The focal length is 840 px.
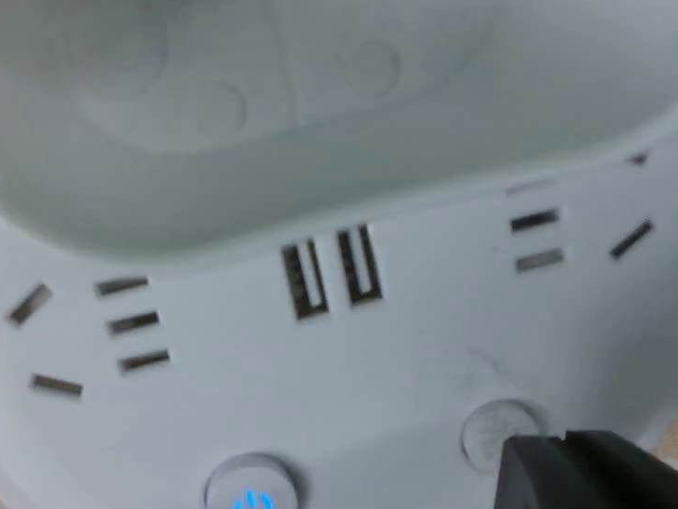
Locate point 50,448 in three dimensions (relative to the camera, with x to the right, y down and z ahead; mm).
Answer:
(-48, 32, 135)

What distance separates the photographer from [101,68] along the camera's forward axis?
12.4 cm

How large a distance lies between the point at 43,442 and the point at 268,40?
75mm

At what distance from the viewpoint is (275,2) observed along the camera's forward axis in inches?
5.03

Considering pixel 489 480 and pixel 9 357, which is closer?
pixel 9 357

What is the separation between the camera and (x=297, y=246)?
0.438ft

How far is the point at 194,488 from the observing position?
0.140 m

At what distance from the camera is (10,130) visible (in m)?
0.087

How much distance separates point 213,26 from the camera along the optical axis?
0.127 m

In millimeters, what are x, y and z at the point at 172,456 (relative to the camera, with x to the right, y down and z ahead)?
(-28, 34, 138)

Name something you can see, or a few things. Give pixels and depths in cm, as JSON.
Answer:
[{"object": "blue lit power sign", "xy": [252, 499], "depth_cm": 14.1}, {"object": "plain round button", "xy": [487, 430], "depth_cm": 14.6}, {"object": "cup", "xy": [298, 80], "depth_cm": 13.0}]

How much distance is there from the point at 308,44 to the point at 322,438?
0.065 m

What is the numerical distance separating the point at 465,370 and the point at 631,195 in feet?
0.126

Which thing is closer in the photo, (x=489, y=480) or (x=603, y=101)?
(x=603, y=101)

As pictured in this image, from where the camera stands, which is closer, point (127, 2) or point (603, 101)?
point (603, 101)

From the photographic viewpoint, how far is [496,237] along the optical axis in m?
0.139

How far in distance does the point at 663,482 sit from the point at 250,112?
7.5 centimetres

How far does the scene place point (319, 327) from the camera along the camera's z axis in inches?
5.40
